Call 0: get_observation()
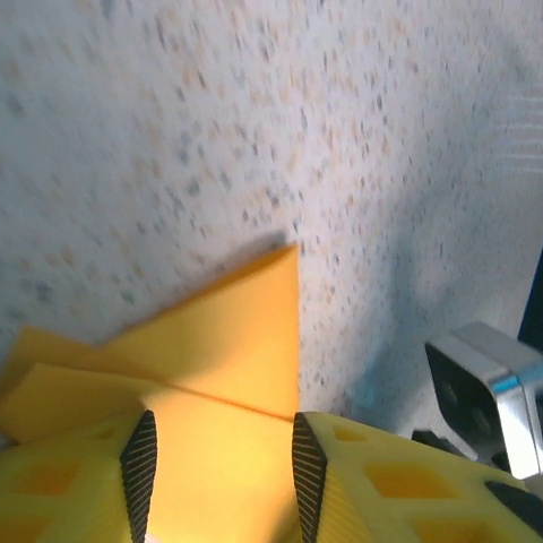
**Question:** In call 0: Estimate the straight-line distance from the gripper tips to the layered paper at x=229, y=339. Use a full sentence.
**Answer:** The layered paper at x=229, y=339 sits 23 millimeters from the gripper's fingertips.

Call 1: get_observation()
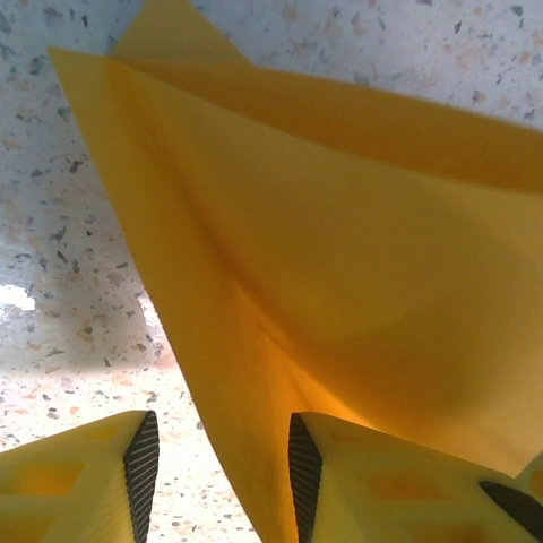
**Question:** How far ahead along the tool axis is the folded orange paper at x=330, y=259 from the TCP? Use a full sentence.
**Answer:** Counting only the direction the gripper points, the folded orange paper at x=330, y=259 is ahead of the jaw tips by 22 millimeters.

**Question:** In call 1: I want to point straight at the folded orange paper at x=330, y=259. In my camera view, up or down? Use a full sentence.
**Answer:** To face the folded orange paper at x=330, y=259 head-on, the arm should shift in its camera frame up.

